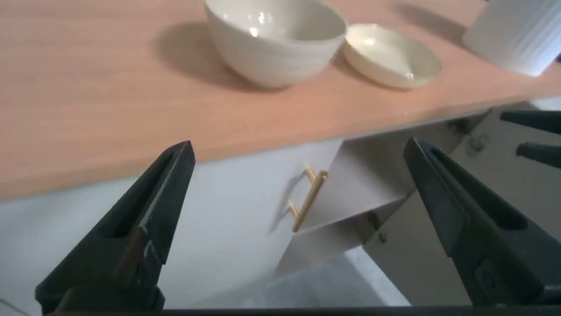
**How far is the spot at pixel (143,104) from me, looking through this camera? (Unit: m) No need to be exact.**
The camera is 0.22 meters from the spot at pixel (143,104).

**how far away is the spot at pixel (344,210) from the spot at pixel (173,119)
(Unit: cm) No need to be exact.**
It comes to 54 centimeters.

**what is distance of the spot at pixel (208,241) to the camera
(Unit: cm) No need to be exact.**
It's roughly 37 centimeters from the lens.

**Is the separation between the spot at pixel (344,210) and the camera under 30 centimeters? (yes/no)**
no

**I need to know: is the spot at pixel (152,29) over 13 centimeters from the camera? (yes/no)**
yes

